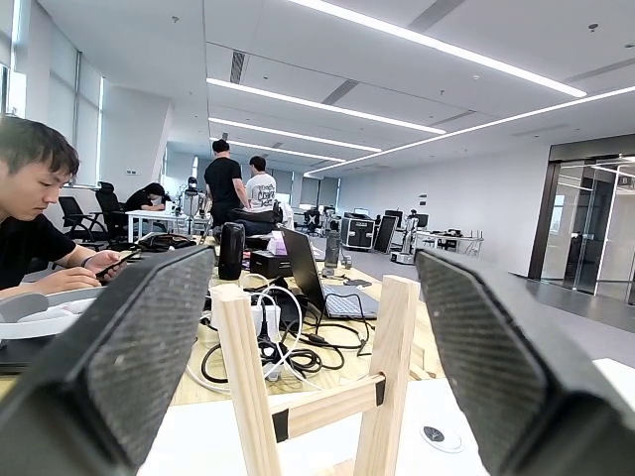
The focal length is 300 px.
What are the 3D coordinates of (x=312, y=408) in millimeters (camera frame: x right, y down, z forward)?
(-3, 109, 201)

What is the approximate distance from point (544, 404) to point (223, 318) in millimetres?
137

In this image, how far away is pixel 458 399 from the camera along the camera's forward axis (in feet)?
0.24

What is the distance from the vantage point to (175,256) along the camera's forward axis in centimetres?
7.9

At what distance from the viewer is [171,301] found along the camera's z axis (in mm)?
72

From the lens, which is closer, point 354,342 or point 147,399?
point 147,399

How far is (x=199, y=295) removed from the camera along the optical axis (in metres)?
0.09

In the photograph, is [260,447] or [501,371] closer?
[501,371]

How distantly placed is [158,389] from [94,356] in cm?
2.3

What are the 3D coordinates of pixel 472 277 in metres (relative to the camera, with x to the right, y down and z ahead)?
(0.036, 0.007, 0.068)

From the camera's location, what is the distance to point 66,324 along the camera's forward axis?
18.16 inches

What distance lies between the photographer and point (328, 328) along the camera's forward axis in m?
0.76

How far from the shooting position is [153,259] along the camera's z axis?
2.92 inches

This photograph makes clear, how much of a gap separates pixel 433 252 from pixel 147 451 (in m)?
0.09

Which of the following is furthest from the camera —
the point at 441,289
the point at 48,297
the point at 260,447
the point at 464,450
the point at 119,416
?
the point at 48,297

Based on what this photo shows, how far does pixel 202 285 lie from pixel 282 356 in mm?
465

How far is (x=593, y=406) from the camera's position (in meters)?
0.04

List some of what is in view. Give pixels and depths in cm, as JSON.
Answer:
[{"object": "legs", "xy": [244, 386], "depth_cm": 16.1}]
